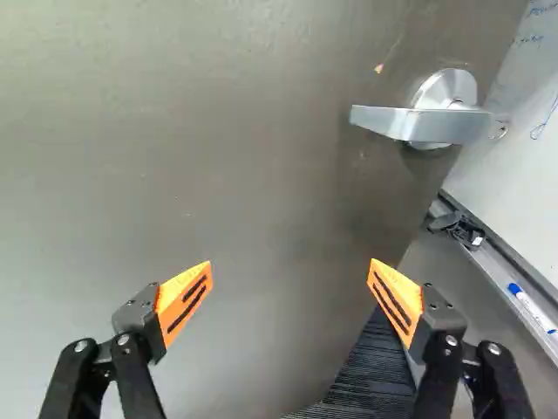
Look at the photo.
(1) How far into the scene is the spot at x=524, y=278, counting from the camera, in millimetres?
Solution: That's 490 millimetres.
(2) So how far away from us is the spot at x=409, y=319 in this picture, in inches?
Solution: It's roughly 4.9 inches from the lens.
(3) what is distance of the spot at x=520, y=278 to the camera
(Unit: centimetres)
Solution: Roughly 49.1 centimetres from the viewpoint.
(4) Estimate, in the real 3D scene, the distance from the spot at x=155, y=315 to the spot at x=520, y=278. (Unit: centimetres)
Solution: They're about 75.4 centimetres apart.
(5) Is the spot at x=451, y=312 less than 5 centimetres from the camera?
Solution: no
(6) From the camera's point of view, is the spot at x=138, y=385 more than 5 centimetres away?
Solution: yes
